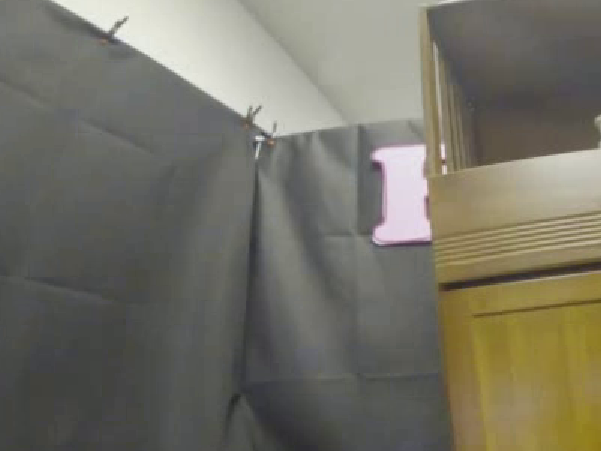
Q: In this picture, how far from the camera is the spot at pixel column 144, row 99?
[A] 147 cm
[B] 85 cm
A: A
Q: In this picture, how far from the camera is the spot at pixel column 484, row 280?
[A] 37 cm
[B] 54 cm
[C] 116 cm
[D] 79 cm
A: B
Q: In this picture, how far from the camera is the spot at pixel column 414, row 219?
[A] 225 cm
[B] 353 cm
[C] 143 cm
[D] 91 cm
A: C
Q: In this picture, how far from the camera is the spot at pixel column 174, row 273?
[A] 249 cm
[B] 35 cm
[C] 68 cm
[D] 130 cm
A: D
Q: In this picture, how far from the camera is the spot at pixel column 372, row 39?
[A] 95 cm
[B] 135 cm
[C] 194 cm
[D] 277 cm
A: D
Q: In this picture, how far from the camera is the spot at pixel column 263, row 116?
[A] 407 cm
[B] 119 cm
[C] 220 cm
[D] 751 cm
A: C
